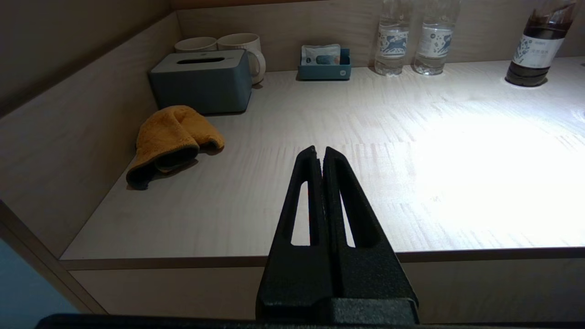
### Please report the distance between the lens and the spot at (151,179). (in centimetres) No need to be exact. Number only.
43

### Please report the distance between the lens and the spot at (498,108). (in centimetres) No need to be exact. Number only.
53

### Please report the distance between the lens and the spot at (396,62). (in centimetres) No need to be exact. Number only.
65

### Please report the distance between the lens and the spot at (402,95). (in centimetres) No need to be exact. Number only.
59

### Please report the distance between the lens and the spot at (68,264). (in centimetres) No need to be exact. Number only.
33

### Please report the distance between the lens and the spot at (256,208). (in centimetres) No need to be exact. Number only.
37

